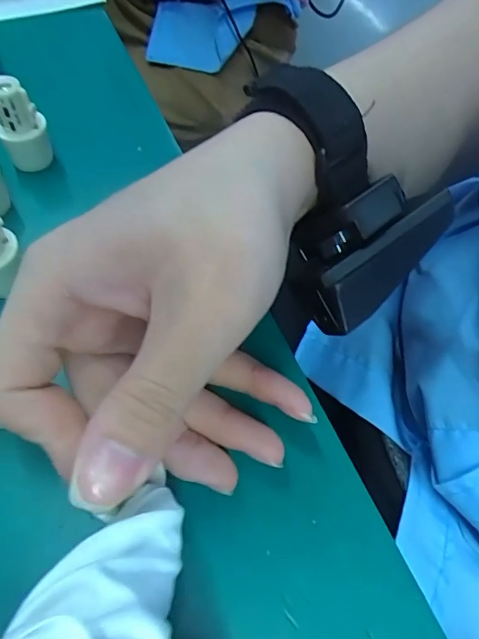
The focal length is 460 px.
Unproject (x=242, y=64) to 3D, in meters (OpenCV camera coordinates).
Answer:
(0.004, -0.339, 0.599)

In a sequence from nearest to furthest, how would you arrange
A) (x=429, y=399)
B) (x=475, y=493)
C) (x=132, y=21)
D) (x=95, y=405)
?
(x=95, y=405)
(x=475, y=493)
(x=429, y=399)
(x=132, y=21)

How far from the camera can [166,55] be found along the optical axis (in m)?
0.58

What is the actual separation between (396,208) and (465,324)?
89 mm

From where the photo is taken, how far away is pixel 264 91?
164mm

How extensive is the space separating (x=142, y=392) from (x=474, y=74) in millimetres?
212

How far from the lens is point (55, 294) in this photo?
13.1 cm

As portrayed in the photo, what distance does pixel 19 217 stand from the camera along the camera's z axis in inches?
8.88

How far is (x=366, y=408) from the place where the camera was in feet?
0.91

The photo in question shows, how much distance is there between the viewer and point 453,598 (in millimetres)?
230

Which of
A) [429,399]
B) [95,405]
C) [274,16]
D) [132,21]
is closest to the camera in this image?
[95,405]

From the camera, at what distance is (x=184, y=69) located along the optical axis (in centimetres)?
59.2

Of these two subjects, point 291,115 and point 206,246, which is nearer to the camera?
point 206,246

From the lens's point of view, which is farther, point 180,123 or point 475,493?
point 180,123

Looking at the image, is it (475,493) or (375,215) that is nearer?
(375,215)

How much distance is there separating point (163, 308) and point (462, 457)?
0.17m

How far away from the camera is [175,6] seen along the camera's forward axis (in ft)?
1.98

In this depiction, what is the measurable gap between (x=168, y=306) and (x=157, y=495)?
0.179 feet

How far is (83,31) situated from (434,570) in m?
0.41

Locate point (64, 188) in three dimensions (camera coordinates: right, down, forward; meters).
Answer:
(-0.092, -0.069, 0.242)

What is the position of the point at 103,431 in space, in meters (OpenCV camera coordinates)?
(-0.035, 0.029, 0.121)

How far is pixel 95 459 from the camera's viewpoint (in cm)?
11.8

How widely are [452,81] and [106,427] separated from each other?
213 mm
